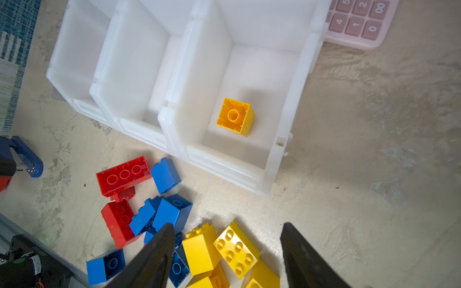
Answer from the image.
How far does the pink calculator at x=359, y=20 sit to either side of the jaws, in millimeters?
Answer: My estimate is 144 mm to the right.
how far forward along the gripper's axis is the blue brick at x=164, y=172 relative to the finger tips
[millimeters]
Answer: The blue brick at x=164, y=172: 135 mm.
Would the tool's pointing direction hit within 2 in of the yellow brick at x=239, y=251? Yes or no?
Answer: No
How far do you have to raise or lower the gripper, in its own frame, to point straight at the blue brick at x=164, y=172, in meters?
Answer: It's 0.059 m down in the gripper's frame.
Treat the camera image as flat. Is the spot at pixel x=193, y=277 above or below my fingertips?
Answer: The spot at pixel x=193, y=277 appears below the fingertips in the camera image.
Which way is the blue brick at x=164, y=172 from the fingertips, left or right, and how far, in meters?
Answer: About 0.092 m to the left, I think.
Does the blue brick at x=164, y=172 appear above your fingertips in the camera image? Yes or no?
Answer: Yes.
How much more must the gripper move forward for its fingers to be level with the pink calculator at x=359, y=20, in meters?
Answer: 0.148 m from the fingertips.
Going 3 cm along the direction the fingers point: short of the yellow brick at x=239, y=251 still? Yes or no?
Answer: Yes
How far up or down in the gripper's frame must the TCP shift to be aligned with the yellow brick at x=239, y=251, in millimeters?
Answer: It's 106 mm down.
